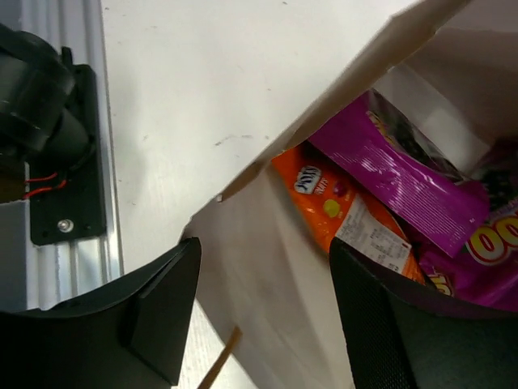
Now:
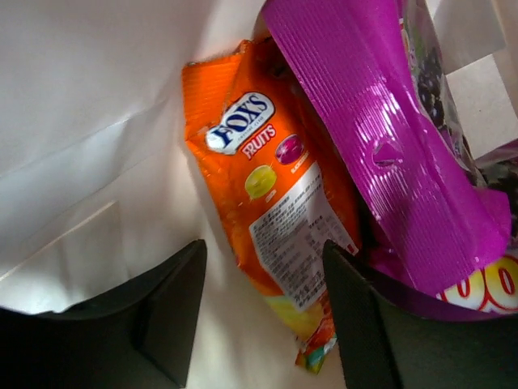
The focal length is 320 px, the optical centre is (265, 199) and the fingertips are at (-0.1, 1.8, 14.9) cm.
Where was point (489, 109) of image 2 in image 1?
[460, 140]
